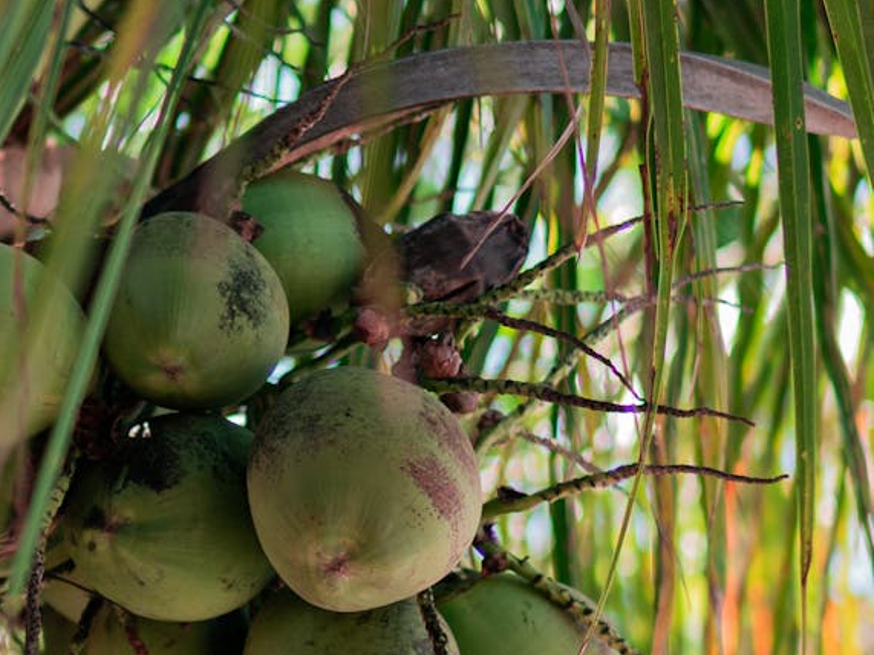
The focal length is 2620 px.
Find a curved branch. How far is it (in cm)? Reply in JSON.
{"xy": [475, 81], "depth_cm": 219.2}
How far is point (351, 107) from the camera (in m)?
2.26
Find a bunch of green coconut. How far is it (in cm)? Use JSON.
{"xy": [251, 516], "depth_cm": 210.0}
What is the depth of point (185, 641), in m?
2.23
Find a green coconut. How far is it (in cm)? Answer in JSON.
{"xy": [361, 488], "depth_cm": 198.3}
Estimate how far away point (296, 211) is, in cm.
224.8
